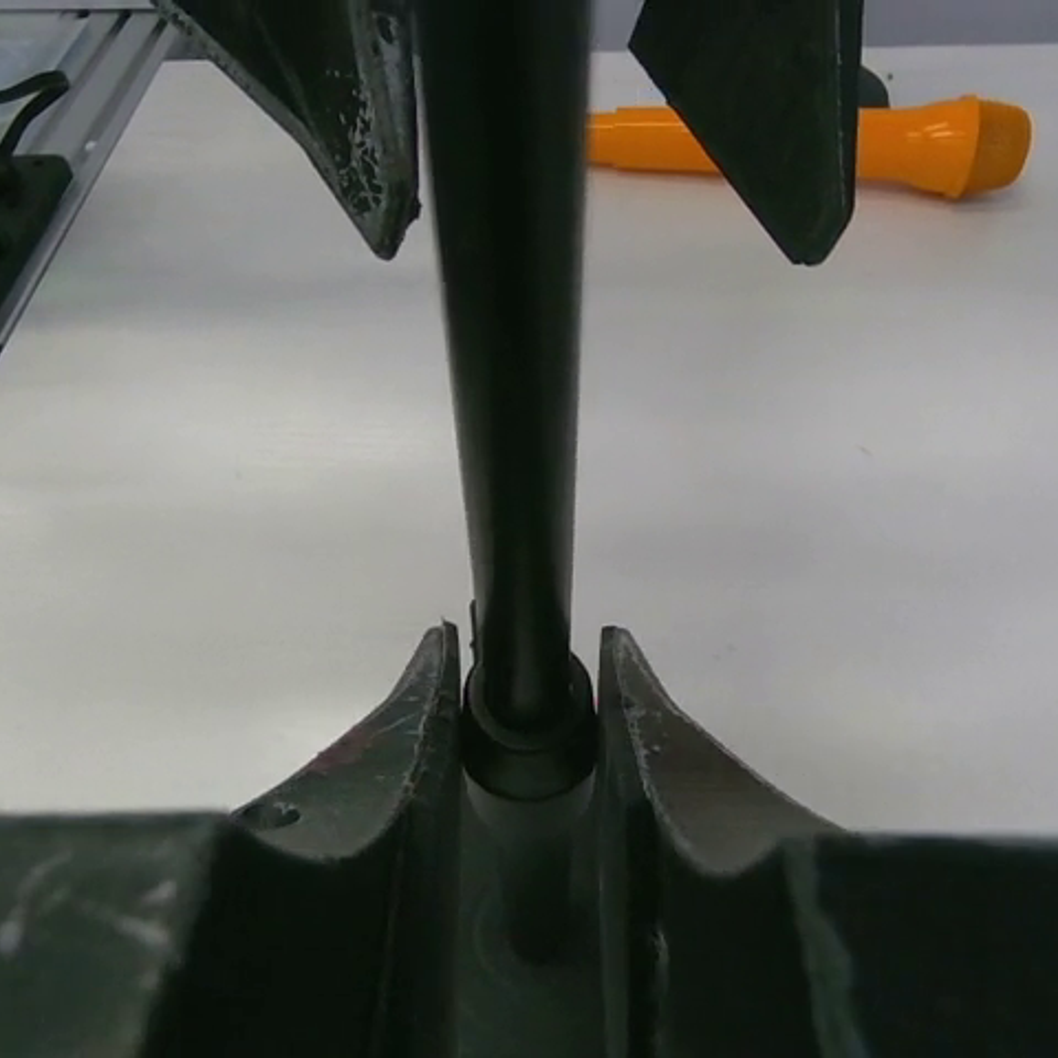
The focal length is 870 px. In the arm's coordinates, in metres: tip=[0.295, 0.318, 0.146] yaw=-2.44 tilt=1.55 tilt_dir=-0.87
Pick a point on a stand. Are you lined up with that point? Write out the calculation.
Stand: pixel (505, 329)
Spot straight below the gripper: (535, 886)
Offset right in the picture ≈ -0.004 m
Offset up in the picture ≈ -0.022 m (measured in the arm's xy plane; from this camera angle, the point appears above the landing spot)
Picture right, in the arm's axes = (cos(yaw), sin(yaw)) = (cos(-2.44), sin(-2.44)) = (-0.764, -0.645)
Picture up, in the arm's axes = (-sin(yaw), cos(yaw)) = (0.645, -0.764)
Move = offset right × picture right + offset up × picture up = -0.004 × (-0.764, -0.645) + (-0.022) × (0.645, -0.764) = (-0.011, 0.019) m
Target = tip + move = (0.295, 0.318) + (-0.011, 0.019) = (0.284, 0.337) m
Distance to move = √((-0.011)² + 0.019²) = 0.022 m
Lined up (within 0.02 m)? 0.022 ≥ 0.02, so no
